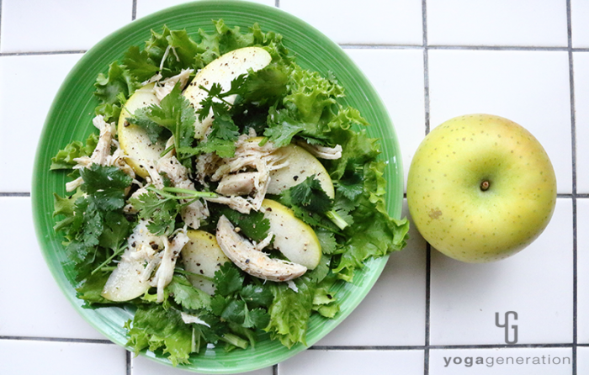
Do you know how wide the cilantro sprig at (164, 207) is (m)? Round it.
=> 0.03
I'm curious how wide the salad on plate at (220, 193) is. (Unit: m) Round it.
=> 0.21
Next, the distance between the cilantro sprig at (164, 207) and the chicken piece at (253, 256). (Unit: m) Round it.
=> 0.06
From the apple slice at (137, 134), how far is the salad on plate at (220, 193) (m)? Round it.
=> 0.06
